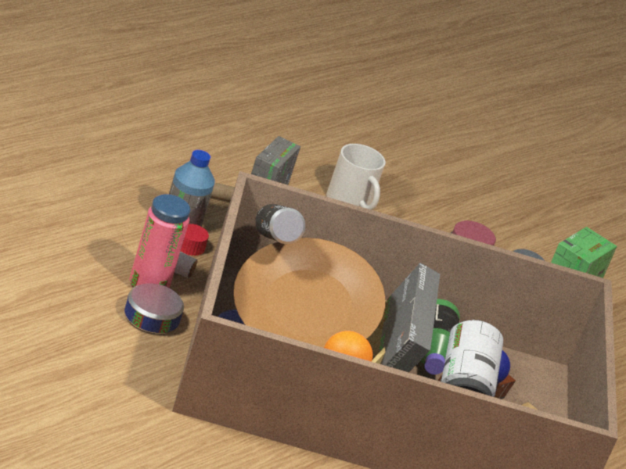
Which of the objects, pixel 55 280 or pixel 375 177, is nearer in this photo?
pixel 55 280

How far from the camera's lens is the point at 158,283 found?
307.5cm

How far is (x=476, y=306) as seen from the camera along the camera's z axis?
3.199 m

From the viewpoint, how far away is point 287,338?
9.204 ft

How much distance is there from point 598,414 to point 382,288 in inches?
14.36

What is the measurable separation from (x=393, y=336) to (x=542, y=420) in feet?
0.907

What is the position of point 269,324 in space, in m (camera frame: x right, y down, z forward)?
(-0.063, 0.131, 2.964)

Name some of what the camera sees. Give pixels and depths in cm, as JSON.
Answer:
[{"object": "jar", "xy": [473, 357], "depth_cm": 286.3}, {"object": "box", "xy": [410, 320], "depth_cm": 294.8}]

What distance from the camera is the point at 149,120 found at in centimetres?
350.7

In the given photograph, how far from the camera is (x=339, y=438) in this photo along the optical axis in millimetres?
2875

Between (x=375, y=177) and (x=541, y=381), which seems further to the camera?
(x=375, y=177)

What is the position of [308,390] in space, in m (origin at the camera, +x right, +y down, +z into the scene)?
(-0.006, 0.217, 2.837)

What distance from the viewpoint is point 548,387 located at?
10.429 ft

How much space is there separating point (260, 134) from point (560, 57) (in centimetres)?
84.8

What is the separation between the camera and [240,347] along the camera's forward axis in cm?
281.0

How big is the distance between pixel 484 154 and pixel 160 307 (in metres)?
0.934

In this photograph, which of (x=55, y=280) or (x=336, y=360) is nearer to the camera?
(x=336, y=360)

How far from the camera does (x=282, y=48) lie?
3.852m
